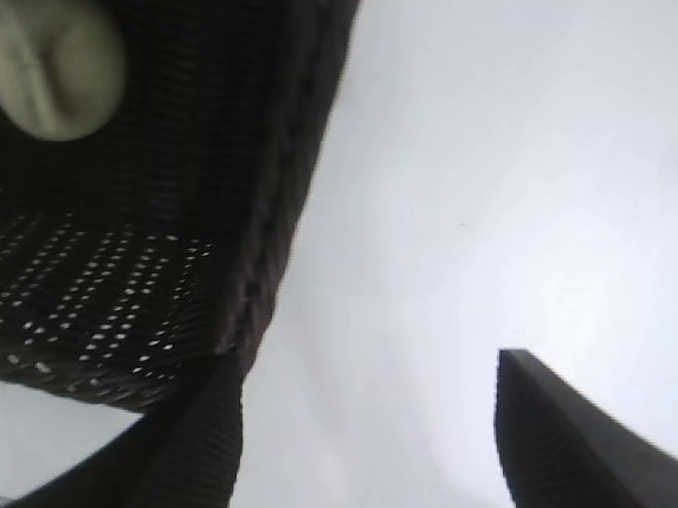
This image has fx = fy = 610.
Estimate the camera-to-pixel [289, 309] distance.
Maybe 0.303 meters.

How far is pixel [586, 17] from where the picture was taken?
The camera is 0.262 meters from pixel [586, 17].

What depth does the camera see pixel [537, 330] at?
Somewhere near 0.303 meters.

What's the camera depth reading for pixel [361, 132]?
Maybe 0.279 meters.

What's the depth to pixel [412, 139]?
0.278 meters or so.

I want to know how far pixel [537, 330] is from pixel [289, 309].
Looks like 0.125 meters.

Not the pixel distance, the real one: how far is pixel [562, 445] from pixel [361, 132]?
Straight line: 0.211 meters.

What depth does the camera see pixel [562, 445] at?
Its depth is about 0.087 meters.

